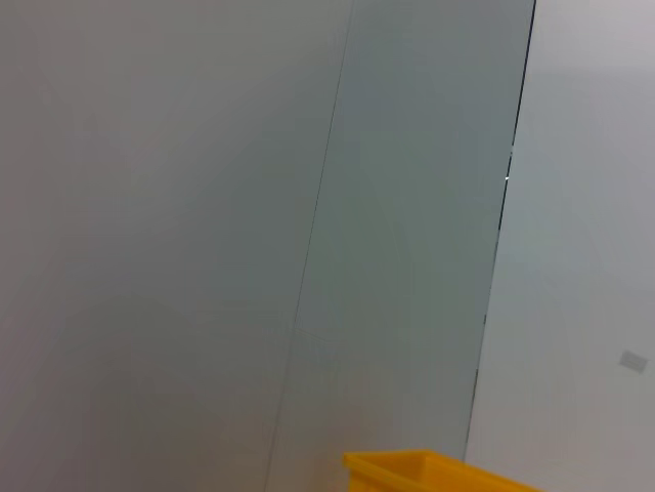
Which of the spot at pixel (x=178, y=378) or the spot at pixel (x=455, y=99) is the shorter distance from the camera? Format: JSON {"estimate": "spot at pixel (x=178, y=378)"}
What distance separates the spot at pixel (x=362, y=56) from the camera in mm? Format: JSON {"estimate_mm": 646}
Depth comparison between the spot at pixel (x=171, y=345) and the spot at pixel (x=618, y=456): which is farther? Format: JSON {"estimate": "spot at pixel (x=618, y=456)"}
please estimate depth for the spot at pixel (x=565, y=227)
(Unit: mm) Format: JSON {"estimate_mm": 867}
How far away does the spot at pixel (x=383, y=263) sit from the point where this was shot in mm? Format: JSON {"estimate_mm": 704}
